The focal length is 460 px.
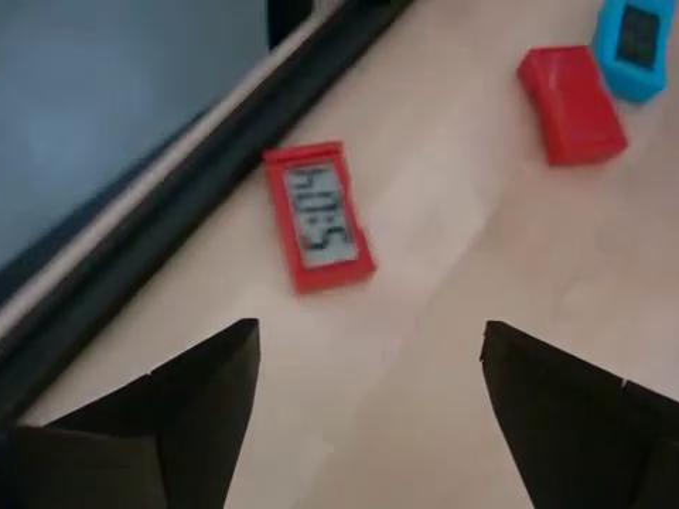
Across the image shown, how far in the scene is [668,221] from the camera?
22.7cm

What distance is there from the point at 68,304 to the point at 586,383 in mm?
173

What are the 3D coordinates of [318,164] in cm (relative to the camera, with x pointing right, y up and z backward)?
(-0.9, 3.9, -20.0)

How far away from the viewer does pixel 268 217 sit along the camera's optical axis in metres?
0.20

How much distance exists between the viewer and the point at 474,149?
8.88 inches

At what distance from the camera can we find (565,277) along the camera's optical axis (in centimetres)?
20.9

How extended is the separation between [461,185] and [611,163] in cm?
8.2

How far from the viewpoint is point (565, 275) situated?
21.0 cm

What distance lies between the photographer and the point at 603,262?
0.21 meters

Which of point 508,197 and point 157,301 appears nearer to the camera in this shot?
point 157,301

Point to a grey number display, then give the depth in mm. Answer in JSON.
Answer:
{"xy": [318, 217], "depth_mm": 193}

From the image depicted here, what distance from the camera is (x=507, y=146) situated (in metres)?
0.23

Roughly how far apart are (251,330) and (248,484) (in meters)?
0.10

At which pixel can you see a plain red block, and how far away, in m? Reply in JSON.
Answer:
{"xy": [573, 105], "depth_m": 0.226}

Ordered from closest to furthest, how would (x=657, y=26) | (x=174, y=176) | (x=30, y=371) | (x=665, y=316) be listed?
(x=30, y=371), (x=174, y=176), (x=665, y=316), (x=657, y=26)

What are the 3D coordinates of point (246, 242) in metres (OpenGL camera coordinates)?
(-0.040, 0.005, -0.195)

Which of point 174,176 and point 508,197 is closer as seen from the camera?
point 174,176

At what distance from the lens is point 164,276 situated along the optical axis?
186mm

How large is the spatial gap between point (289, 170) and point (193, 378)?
13.7 cm
